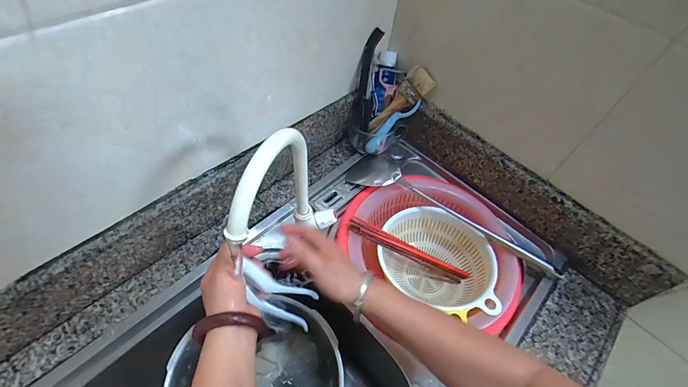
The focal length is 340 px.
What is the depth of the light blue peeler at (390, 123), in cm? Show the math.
Endpoints: (420, 99), (373, 154)
True size: about 15.0 cm
Size in the image = sqrt((420 - 373)^2 + (154 - 99)^2) = 72 px
Distance = focal length * true size / size in the image = 340 * 15.0 / 72 = 70.8 cm
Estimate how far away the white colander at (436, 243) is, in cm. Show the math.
Endpoints: (377, 249), (501, 304)
True size: about 25.8 cm
Size in the image = sqrt((501 - 377)^2 + (304 - 249)^2) = 136 px
Distance = focal length * true size / size in the image = 340 * 25.8 / 136 = 64.5 cm
